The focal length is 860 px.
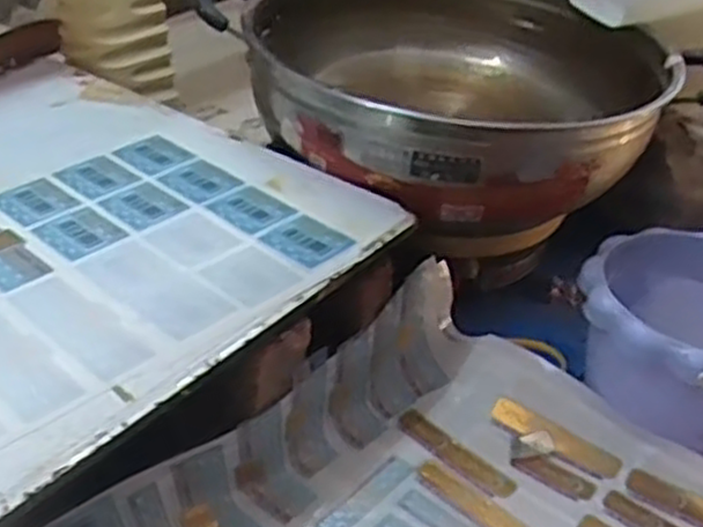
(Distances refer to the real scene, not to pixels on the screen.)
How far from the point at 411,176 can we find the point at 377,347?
0.120 m

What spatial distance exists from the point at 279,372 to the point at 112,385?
0.108 metres

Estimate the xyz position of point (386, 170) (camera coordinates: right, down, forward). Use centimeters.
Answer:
(2.3, -6.2, 58.3)

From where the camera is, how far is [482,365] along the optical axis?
64.5 centimetres

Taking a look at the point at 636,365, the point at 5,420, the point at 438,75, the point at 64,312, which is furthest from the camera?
the point at 438,75

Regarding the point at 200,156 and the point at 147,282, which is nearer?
the point at 147,282

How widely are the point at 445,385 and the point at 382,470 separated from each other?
0.097m

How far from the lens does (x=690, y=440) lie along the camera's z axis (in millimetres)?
574

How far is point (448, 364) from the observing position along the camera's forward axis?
65.0 centimetres

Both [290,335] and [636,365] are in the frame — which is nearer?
[290,335]

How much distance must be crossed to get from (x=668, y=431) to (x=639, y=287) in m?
0.149

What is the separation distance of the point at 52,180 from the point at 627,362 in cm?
40.4

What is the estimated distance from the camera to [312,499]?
54.4 cm

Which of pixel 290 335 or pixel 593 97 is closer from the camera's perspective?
pixel 290 335

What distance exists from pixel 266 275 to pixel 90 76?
1.054 ft

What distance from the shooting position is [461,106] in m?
0.712

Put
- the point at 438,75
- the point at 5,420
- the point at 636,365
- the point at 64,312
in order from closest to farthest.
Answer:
1. the point at 5,420
2. the point at 64,312
3. the point at 636,365
4. the point at 438,75

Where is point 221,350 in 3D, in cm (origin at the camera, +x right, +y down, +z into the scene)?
(-6.9, 4.6, 45.2)

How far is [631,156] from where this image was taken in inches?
24.78

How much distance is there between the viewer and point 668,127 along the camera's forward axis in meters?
0.747

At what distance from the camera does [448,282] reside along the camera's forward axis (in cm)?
65.9

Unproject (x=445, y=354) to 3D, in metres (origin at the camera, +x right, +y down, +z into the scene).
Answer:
(0.072, 0.070, 0.656)

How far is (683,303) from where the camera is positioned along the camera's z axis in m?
0.670
